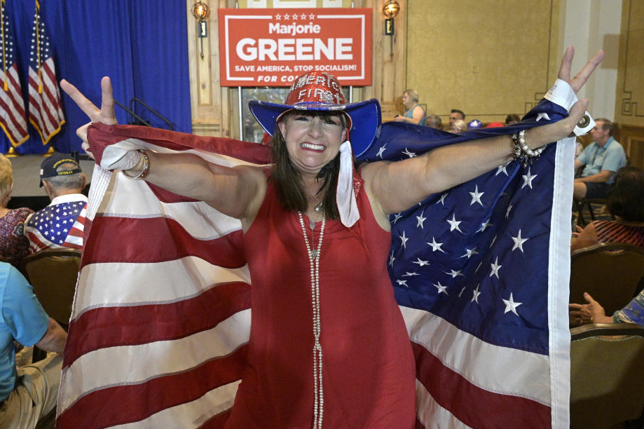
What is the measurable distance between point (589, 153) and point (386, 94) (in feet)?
12.1

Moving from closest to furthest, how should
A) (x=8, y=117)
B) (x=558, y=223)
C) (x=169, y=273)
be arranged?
1. (x=558, y=223)
2. (x=169, y=273)
3. (x=8, y=117)

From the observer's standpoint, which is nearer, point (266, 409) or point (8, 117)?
point (266, 409)

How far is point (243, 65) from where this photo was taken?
30.5ft

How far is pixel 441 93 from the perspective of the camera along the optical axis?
32.3 feet

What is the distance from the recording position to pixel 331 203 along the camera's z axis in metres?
1.63

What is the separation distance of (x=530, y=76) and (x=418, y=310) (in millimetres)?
9040

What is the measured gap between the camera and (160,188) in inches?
68.7

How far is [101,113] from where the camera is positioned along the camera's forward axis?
1434mm

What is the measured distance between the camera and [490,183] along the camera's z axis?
5.67ft

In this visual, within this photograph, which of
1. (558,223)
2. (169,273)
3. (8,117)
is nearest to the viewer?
(558,223)

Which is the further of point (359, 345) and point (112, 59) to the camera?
point (112, 59)

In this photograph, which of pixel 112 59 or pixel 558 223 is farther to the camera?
pixel 112 59

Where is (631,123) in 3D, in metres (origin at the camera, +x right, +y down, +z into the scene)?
(4.64, -1.37, 8.35)

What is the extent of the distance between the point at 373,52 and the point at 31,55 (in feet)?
18.7

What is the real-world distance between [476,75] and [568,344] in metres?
9.07

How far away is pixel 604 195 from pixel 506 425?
5659 mm

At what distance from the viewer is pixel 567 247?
58.4 inches

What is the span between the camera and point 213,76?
9.48m

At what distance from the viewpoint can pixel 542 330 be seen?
1.48 m

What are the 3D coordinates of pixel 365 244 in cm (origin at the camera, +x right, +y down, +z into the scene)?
(12, 8, 159)

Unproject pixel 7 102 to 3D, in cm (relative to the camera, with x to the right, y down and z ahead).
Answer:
(-518, -184, 916)

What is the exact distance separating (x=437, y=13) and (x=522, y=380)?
358 inches
